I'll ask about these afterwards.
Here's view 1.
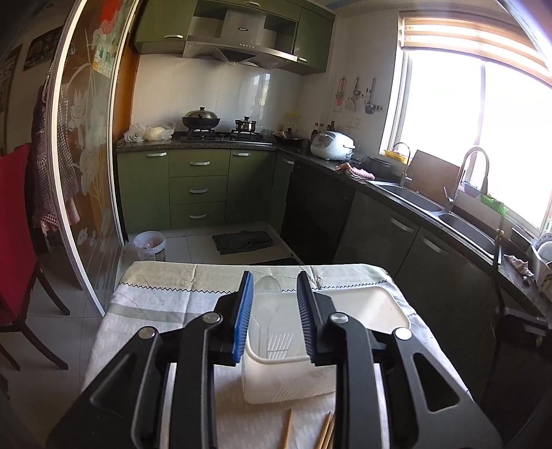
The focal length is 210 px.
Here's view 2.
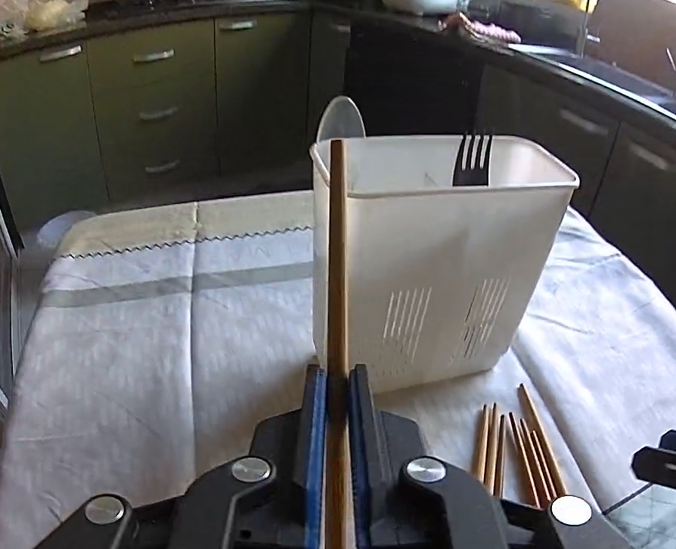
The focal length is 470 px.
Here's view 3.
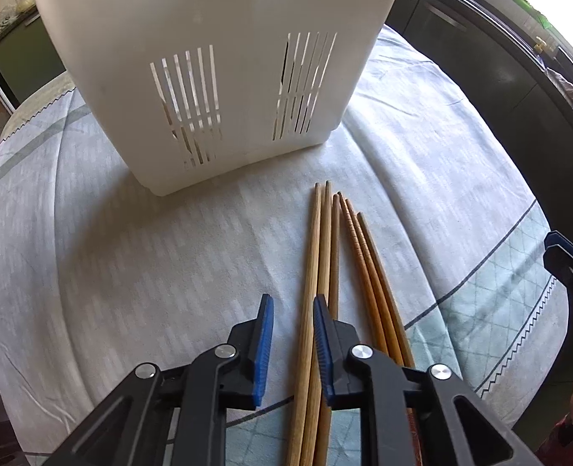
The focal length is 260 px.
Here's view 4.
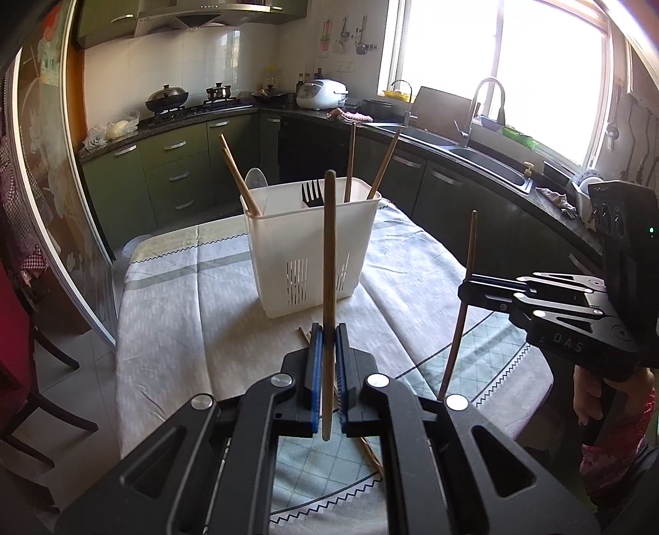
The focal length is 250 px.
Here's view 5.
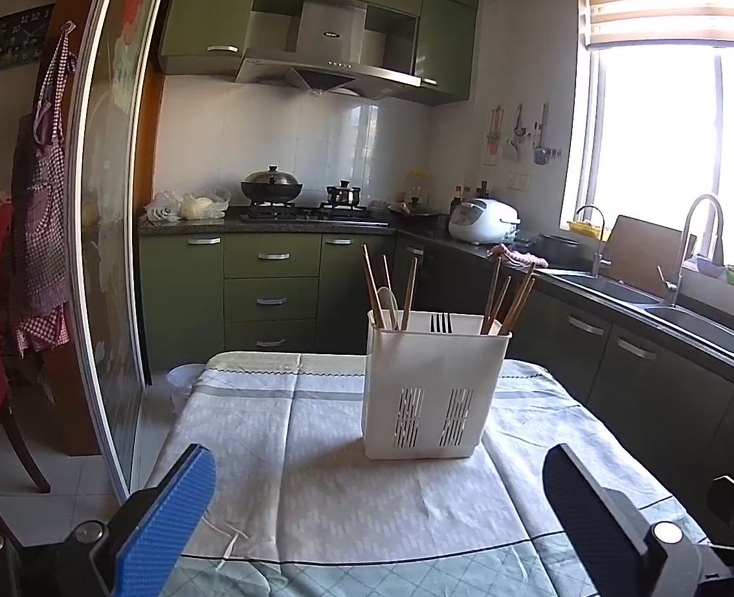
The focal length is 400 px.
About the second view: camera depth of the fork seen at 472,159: 0.9 feet
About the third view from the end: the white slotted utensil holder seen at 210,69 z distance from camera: 0.3 feet
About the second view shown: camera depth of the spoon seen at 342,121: 0.8 feet
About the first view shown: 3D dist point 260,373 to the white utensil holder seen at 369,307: 0.4 feet
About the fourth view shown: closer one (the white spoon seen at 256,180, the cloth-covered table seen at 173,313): The white spoon
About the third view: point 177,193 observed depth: 0.5 feet
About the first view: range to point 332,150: 4.6 feet
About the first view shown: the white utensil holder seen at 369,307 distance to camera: 0.6 feet
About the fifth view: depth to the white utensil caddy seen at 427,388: 1.3 feet
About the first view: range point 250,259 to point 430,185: 4.5 feet
